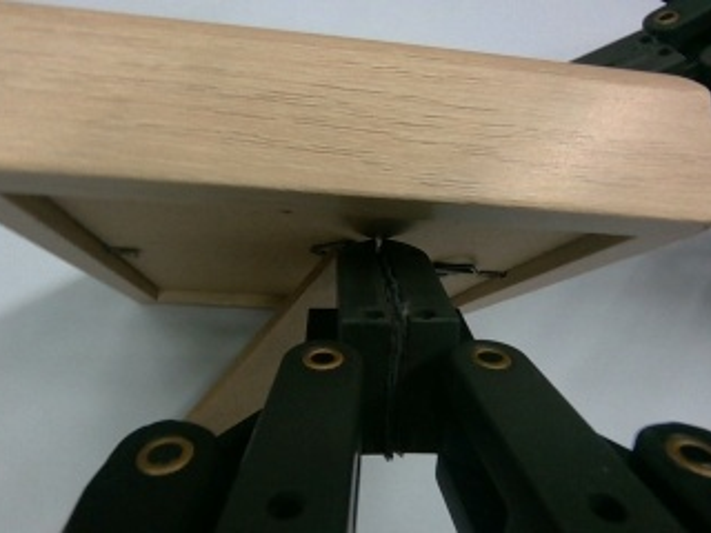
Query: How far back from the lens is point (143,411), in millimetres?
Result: ~153 mm.
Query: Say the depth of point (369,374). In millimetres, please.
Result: ~77 mm.
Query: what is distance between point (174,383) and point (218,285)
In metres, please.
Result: ~0.036 m.
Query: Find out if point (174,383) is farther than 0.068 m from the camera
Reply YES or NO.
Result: YES.
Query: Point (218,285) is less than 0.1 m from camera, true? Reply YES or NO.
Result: NO.
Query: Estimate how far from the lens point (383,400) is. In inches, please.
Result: ~3.1 in.
